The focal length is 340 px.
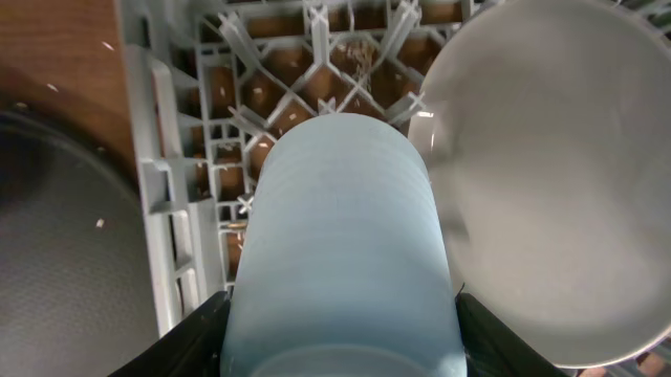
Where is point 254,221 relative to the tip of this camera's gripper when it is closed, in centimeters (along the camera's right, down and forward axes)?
(-2.3, -2.5, 0.4)

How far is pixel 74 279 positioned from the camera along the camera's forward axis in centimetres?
29.3

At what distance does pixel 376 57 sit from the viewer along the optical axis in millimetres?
284

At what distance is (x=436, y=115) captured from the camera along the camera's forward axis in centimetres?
24.5

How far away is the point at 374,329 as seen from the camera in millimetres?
68

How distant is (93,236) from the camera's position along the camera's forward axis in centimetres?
29.1

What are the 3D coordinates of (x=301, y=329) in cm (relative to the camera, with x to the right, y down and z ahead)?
(-0.6, 2.8, 6.7)

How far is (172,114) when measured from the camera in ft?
0.736

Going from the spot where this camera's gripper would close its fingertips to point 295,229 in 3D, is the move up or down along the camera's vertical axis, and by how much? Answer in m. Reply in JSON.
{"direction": "up", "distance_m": 0.024}

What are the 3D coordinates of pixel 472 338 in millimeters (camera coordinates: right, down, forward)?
(32, 35, 78)

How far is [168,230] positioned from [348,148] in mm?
147

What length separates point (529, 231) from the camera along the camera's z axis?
0.190 m

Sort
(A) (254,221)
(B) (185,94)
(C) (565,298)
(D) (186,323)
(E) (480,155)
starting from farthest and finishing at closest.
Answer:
(B) (185,94) → (E) (480,155) → (C) (565,298) → (A) (254,221) → (D) (186,323)

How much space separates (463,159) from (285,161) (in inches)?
6.36

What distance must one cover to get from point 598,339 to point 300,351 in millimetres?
155

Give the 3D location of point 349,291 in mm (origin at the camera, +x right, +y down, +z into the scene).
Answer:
(4, 22, 71)

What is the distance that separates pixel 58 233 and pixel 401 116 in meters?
0.303

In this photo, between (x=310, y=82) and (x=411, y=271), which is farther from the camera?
(x=310, y=82)

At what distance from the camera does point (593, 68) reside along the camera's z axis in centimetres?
14.4

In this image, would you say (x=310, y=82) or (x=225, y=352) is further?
(x=310, y=82)

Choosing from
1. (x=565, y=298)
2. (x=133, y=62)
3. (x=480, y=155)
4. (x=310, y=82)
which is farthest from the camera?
(x=310, y=82)

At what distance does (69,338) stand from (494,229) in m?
0.360

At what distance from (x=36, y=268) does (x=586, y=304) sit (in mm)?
400

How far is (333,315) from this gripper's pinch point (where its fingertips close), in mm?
28

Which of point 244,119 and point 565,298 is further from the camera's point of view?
point 244,119

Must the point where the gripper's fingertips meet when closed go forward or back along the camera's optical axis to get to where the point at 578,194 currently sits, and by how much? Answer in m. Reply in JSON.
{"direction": "forward", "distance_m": 0.068}

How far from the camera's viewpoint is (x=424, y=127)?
255 millimetres
